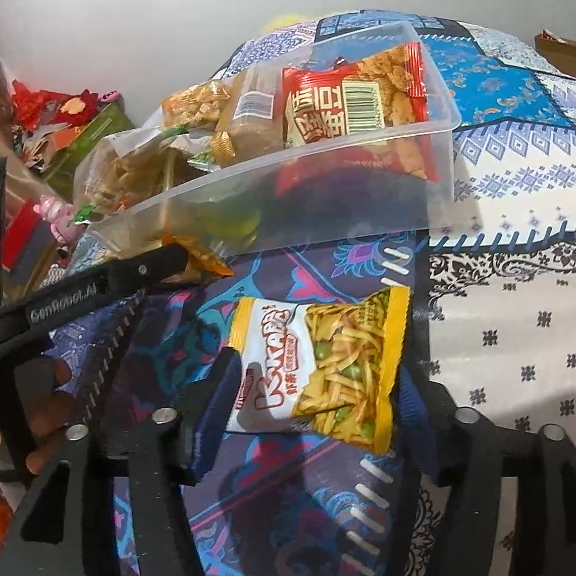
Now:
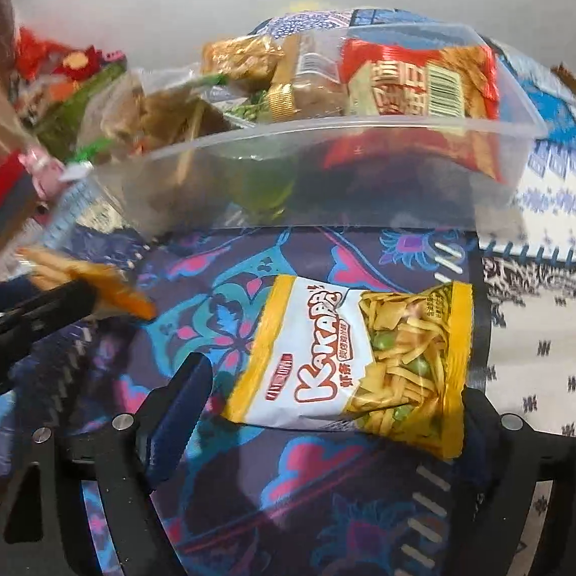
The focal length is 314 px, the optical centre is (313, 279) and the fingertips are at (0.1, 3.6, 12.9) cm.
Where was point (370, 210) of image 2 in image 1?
[330, 225]
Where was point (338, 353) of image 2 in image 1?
[284, 365]
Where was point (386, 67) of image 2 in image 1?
[302, 97]
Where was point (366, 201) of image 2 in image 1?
[325, 218]
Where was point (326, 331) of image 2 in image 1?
[274, 347]
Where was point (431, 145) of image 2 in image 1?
[358, 160]
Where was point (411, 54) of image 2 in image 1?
[327, 76]
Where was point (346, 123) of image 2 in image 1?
[276, 159]
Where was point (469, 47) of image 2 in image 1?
[392, 49]
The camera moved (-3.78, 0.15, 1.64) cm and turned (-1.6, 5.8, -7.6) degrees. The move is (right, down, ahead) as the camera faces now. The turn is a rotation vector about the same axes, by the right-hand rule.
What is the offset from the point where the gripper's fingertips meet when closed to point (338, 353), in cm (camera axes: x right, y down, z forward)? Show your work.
In image 1: (284, 365)
Lens distortion: small
Corrected for the turn = (284, 365) rotated by (1.6, -5.8, 7.6) degrees = (241, 350)
Disparity in x = 241 − 338 = -97 px
Pixels from centre = 241 − 313 = -72 px
Depth = (focal length × move right − pixels from centre × move ahead) / disparity = (314 × (-3.78) − (-72) × 1.64) / (-97) = (-1186.92 − (-118.08)) / (-97) = -1068.84 / (-97) = 11.0 cm
Right of the camera = (x − centre x) × depth / focal length = (338 − 313) × 11.0 / 314 = 0.9 cm
Down from the camera = (y − centre y) × depth / focal length = (353 − 279) × 11.0 / 314 = 2.6 cm
Offset = (right, down, depth) − fingertips = (0.9, 2.6, 11.0) − (0.1, 3.6, 12.9) = (0.8, -1.0, -1.9) cm
Would closing now pinch that exact spot? maybe
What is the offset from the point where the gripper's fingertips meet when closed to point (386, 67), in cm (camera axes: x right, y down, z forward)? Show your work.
In image 1: (302, 97)
Lens distortion: too large to triangulate
Depth by eye ≈ 11.2 cm
Right of the camera ≈ 3.2 cm
Down from the camera ≈ -9.3 cm
Offset = (right, down, depth) − fingertips = (3.2, -9.3, 11.2) − (0.1, 3.6, 12.9) = (3.1, -12.9, -1.7) cm
Would closing now pinch that exact spot? no
